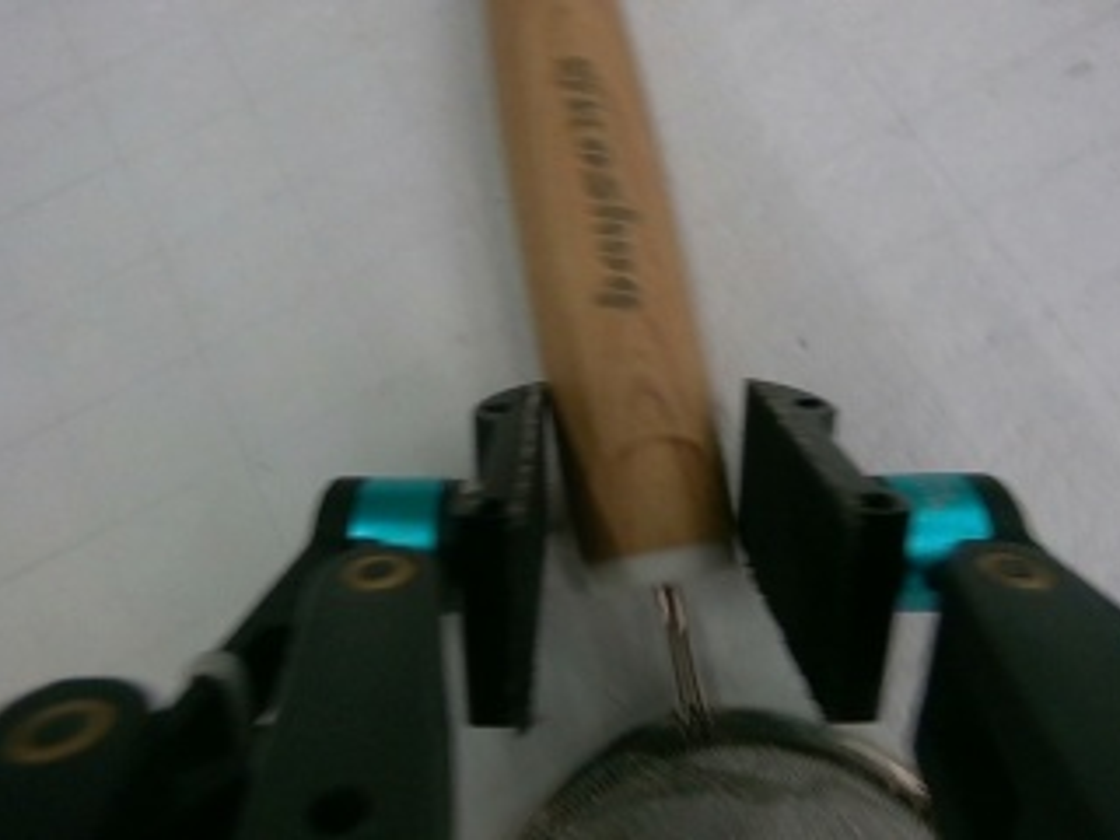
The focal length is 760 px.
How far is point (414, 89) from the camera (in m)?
0.13
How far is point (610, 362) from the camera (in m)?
0.09
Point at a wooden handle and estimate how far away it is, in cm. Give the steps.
Location: (610, 302)
Edge pixels: (533, 299), (681, 270)
Span in the image = √((681 − 533)² + (299 − 270)²) = 151 px
Physical span ≈ 1.9 cm
Depth = focal length × physical span / span in the image = 760 × 1.9 / 151 = 9.6 cm
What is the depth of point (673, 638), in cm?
10.5
